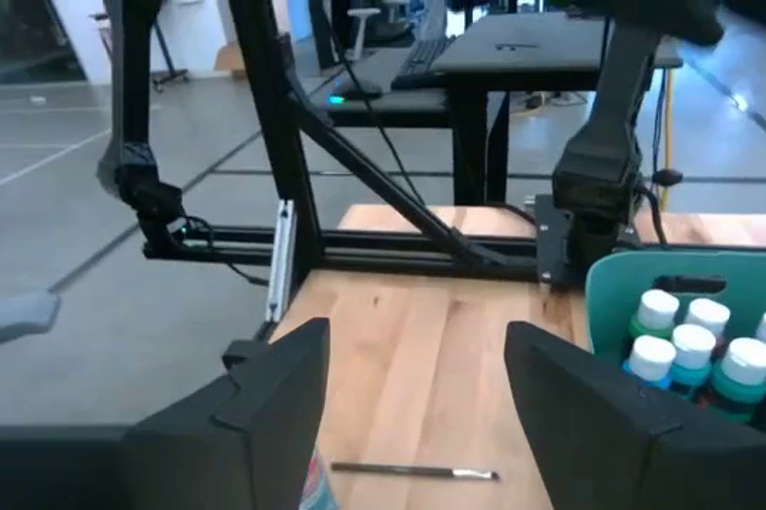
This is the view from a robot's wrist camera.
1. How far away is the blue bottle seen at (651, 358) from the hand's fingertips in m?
Approx. 0.29 m
